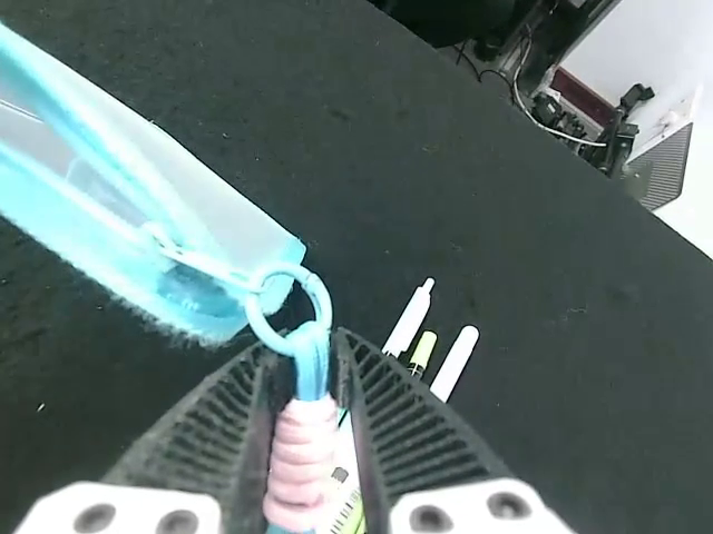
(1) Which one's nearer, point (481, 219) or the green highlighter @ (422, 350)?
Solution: The green highlighter @ (422, 350)
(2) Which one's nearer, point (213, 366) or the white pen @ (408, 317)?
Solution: Point (213, 366)
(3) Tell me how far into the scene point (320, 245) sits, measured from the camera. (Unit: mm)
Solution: 324 mm
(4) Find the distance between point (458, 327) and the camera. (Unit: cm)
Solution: 33.4 cm
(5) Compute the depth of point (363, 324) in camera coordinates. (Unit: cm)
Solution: 31.4 cm
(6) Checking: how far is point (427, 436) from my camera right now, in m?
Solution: 0.092 m
